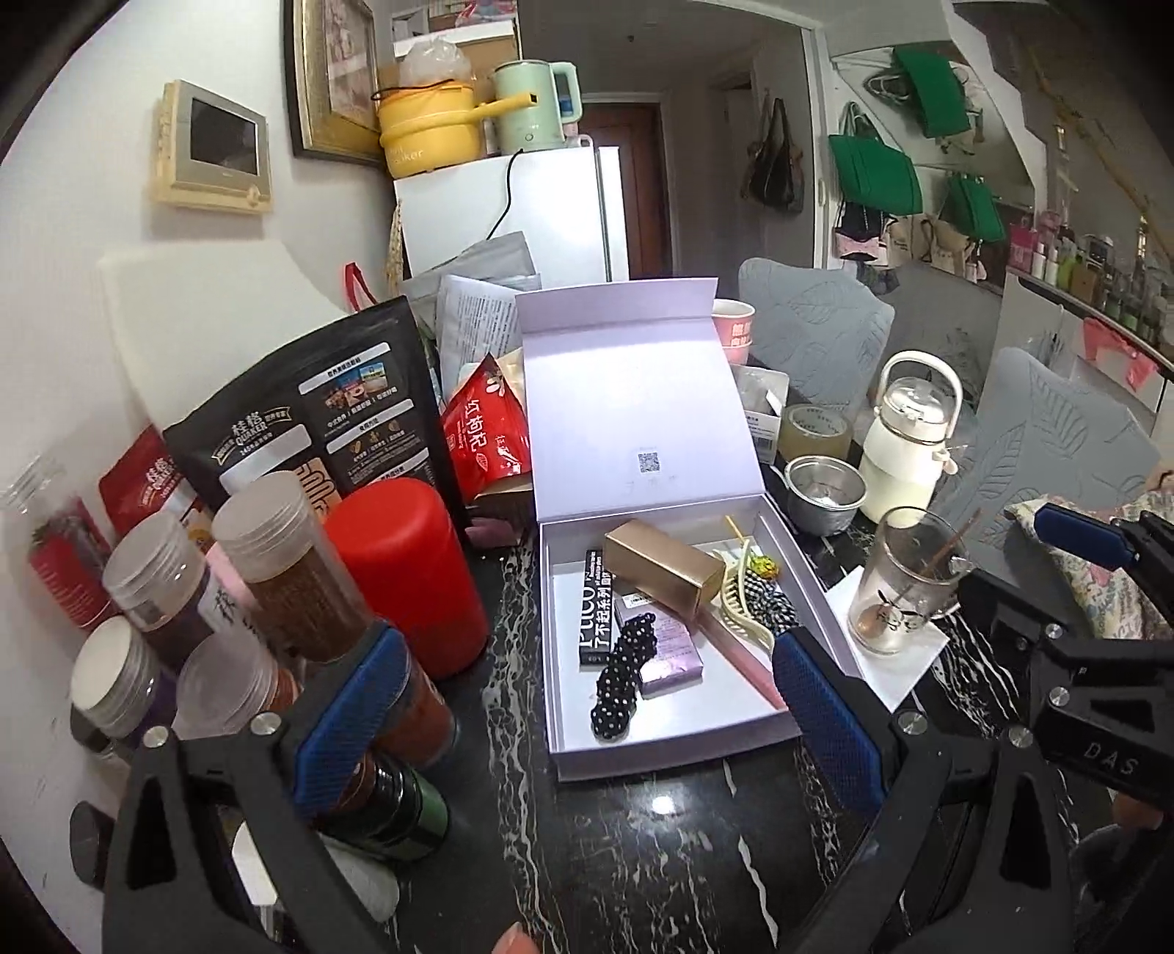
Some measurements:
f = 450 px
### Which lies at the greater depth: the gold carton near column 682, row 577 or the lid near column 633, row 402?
the lid

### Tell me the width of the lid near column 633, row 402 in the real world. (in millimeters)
219 mm

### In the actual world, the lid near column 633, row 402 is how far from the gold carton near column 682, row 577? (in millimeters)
190 mm

